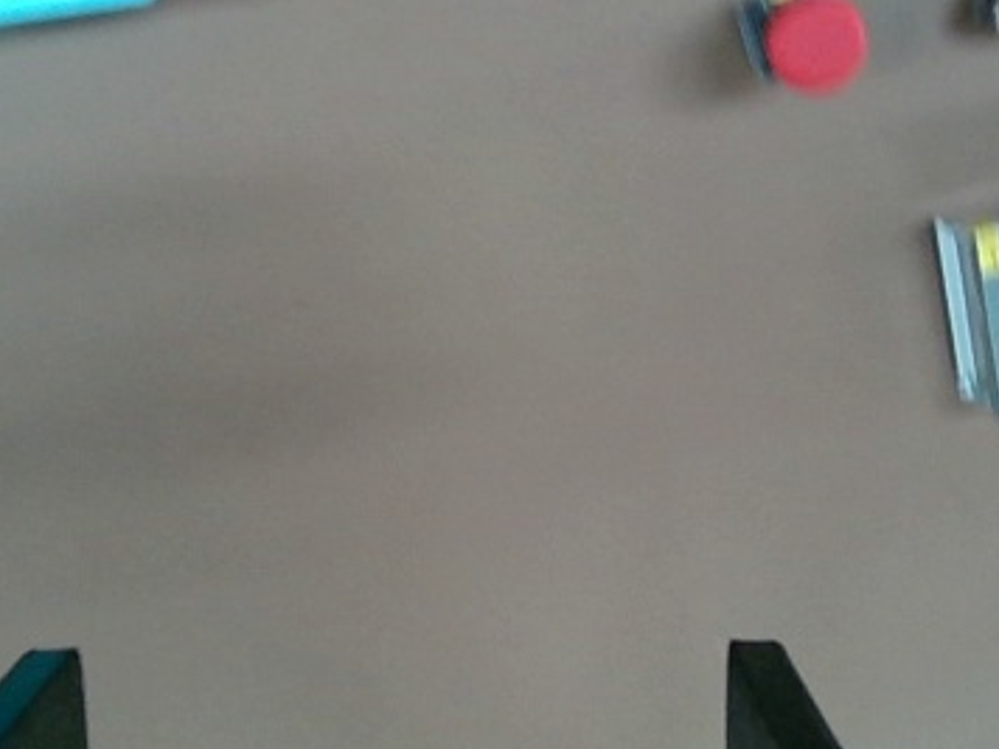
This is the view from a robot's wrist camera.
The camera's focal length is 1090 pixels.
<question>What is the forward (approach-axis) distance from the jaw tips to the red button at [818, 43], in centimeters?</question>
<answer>27.4</answer>
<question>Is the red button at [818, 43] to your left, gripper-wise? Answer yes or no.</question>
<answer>No</answer>
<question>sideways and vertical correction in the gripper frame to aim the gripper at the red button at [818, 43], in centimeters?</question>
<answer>right: 14.2; up: 12.3</answer>
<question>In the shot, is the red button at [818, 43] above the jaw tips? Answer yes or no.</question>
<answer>Yes</answer>
